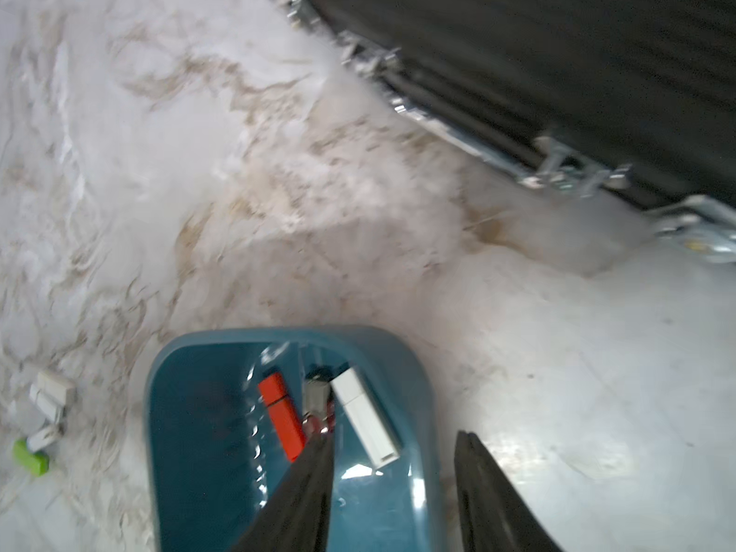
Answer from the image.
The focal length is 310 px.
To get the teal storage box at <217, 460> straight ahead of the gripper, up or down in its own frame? Down
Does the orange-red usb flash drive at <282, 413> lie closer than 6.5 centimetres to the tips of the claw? No
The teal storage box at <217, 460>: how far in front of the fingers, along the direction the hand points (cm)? 7.0 centimetres
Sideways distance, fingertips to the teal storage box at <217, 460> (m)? 0.119 metres left
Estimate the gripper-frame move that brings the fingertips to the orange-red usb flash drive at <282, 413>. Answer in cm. 7.7 centimetres left, 8.6 centimetres down, 8.6 centimetres forward
